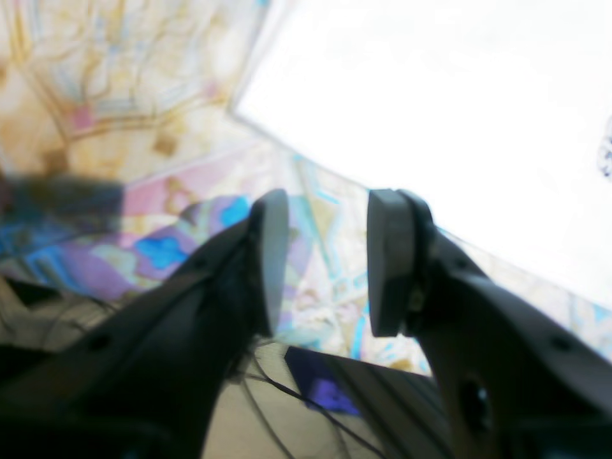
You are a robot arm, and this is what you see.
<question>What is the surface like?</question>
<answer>It is covered in a multicoloured pattern with blue, purple and tan areas.</answer>
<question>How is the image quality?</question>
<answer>Bright, overexposed and rather blurry.</answer>
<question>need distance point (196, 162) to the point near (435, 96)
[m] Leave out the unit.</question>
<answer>0.126</answer>
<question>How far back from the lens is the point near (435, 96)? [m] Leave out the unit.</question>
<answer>0.180</answer>
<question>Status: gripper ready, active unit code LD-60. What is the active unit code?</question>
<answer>The active unit code is LD-60.</answer>
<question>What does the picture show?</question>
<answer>Two dark gripper fingers reach over a colourful patterned surface with a large plain white sheet-like item on it, and dark cables are visible below.</answer>
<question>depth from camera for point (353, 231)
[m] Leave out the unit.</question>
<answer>0.175</answer>
